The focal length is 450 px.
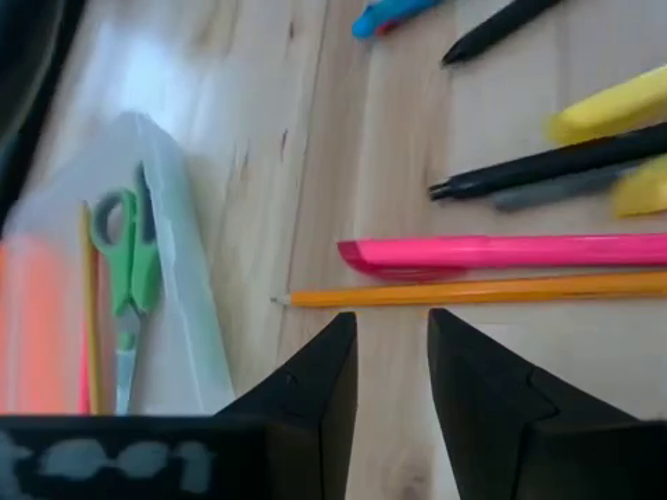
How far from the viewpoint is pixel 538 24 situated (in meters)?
0.18

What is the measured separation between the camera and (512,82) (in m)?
0.18

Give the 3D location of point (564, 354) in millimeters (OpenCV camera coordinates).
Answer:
(75, 34, 142)

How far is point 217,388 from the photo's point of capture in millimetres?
197

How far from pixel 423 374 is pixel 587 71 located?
0.13 metres

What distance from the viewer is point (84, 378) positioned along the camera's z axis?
259mm

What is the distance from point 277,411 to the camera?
6.1cm

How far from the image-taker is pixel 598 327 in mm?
139

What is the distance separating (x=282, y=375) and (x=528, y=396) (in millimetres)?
38

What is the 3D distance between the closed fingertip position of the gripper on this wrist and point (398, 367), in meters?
0.07

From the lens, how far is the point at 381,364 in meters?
0.18

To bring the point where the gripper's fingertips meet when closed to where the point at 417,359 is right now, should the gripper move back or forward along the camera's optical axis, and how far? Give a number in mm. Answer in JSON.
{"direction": "forward", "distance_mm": 60}

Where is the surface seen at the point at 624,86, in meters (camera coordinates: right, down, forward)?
(0.097, -0.054, 0.144)

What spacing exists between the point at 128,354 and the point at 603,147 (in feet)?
0.82

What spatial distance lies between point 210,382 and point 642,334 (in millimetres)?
163

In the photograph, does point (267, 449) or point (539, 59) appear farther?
point (539, 59)

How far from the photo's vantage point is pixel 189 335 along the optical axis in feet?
0.65

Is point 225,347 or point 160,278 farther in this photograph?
point 160,278

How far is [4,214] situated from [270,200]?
1.014ft

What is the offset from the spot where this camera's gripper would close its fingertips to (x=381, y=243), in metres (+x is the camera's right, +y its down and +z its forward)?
(0.004, -0.023, 0.074)

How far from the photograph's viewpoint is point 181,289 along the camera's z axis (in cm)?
20.8

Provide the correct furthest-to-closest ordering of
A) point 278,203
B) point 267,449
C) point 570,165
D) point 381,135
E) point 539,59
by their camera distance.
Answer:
point 278,203
point 381,135
point 539,59
point 570,165
point 267,449

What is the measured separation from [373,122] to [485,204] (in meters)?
0.07

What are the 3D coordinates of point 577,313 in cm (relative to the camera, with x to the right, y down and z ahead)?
(8.0, 2.1, 14.3)

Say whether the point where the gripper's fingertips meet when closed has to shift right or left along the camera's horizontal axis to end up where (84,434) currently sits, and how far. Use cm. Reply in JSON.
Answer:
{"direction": "left", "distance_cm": 3.5}

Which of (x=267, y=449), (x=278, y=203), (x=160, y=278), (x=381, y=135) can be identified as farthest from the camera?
(x=160, y=278)

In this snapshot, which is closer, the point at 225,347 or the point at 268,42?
the point at 225,347
